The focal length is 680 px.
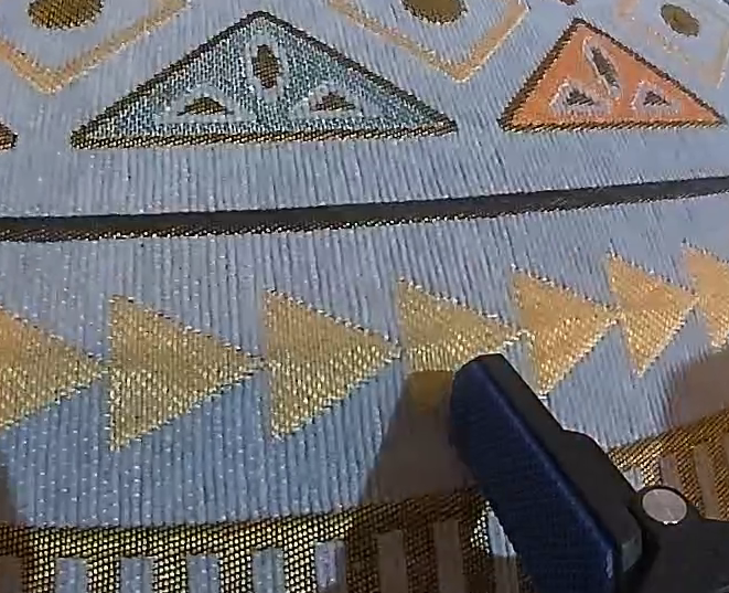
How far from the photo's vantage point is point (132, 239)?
12.4cm

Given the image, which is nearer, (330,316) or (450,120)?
(330,316)

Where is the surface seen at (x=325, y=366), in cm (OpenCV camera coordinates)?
(-0.7, 1.3, 12.4)

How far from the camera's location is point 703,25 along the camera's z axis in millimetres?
211

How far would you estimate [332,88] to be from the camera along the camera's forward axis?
0.502 ft

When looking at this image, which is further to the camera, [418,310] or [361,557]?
[418,310]

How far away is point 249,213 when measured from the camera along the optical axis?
134mm

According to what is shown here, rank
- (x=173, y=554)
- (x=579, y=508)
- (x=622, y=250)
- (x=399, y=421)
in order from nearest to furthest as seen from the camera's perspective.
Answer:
(x=579, y=508), (x=173, y=554), (x=399, y=421), (x=622, y=250)

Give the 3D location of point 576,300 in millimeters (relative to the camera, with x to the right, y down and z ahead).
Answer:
(47, 3, 145)

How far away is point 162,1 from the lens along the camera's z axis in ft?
0.502

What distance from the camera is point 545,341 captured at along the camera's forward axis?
0.454 feet

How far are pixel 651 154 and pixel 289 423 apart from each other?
120mm

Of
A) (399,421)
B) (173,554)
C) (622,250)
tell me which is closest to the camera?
(173,554)

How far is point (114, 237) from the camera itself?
0.124 meters

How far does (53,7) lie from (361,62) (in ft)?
0.260

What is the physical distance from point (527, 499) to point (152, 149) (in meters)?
0.099

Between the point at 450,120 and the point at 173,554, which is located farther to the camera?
the point at 450,120

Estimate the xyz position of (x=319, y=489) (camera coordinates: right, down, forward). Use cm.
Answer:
(-0.6, 3.3, 11.4)

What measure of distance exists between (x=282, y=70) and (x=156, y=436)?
89 millimetres

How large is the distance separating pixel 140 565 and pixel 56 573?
1.4 cm

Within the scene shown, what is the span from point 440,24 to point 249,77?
0.058 meters

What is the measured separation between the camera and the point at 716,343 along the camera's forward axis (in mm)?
150

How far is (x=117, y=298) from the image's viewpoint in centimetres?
11.9
